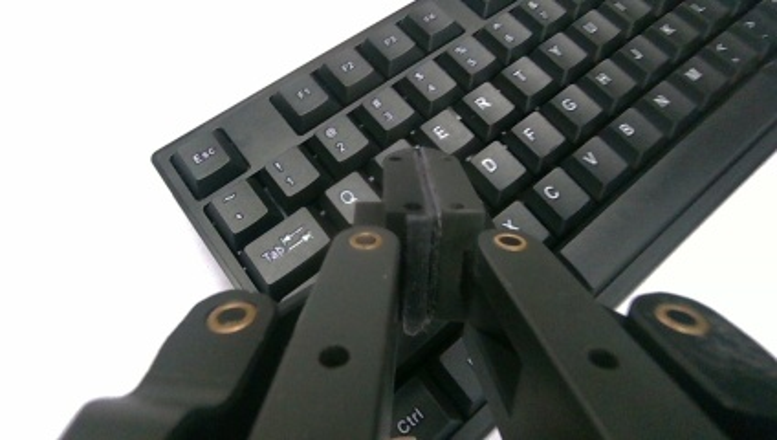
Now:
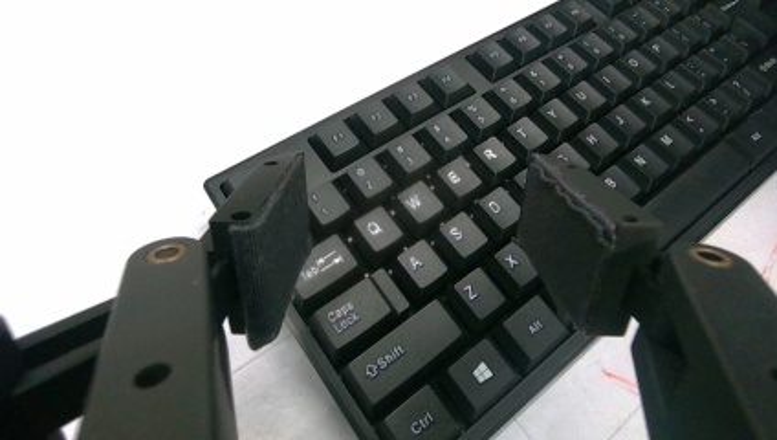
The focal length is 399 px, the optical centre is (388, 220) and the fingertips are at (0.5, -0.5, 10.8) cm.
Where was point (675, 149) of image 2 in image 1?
[704, 84]
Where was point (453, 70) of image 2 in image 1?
[437, 6]
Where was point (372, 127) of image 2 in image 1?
[344, 79]
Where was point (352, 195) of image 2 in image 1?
[323, 160]
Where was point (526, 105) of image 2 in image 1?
[525, 42]
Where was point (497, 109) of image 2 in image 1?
[491, 49]
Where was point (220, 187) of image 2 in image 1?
[170, 161]
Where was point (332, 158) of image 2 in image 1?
[298, 119]
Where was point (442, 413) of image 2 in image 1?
[436, 410]
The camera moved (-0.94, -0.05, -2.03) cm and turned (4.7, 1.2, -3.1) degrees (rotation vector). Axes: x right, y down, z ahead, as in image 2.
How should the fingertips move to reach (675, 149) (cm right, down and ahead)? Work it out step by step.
Same point in image 1: (704, 84)
Lens distortion: small
Corrected for the turn = (704, 84) rotated by (-4.7, -1.2, 3.1) degrees = (690, 138)
Parallax in x = 690 − 675 = 15 px
Pixels from centre = 690 − 388 = 302 px
Depth = (focal length × move right − pixels from centre × move ahead) ÷ parallax = (399 × (-0.94) − 302 × (-2.03)) ÷ 15 = (-375.06 − (-613.06)) ÷ 15 = 238 ÷ 15 = 15.9 cm
Right of the camera = (x − centre x) × depth ÷ focal length = (675 − 388) × 15.9 ÷ 399 = 11.4 cm
Down from the camera = (y − centre y) × depth ÷ focal length = (149 − 220) × 15.9 ÷ 399 = -2.8 cm
Offset = (right, down, depth) − fingertips = (11.4, -2.8, 15.9) − (0.5, -0.5, 10.8) = (10.9, -2.3, 5.1) cm
If I closed now, would that point be between the fingertips? no
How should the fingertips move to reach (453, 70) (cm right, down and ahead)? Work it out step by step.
Same point in image 1: (437, 6)
Lens distortion: small
Corrected for the turn = (437, 6) rotated by (-4.7, -1.2, 3.1) degrees = (437, 49)
Parallax in y = 49 − 70 = -21 px
Pixels from centre = 49 − 220 = -171 px
Depth = (focal length × move down − pixels from centre × move ahead) ÷ parallax = (399 × (-0.05) − (-171) × (-2.03)) ÷ (-21) = (-19.95 − 347.13) ÷ (-21) = -367.08 ÷ (-21) = 17.5 cm
Right of the camera = (x − centre x) × depth ÷ focal length = (453 − 388) × 17.5 ÷ 399 = 2.9 cm
Down from the camera = (y − centre y) × depth ÷ focal length = (70 − 220) × 17.5 ÷ 399 = -6.6 cm
Offset = (right, down, depth) − fingertips = (2.9, -6.6, 17.5) − (0.5, -0.5, 10.8) = (2.4, -6.1, 6.7) cm
If I closed now, would that point be between the fingertips? no
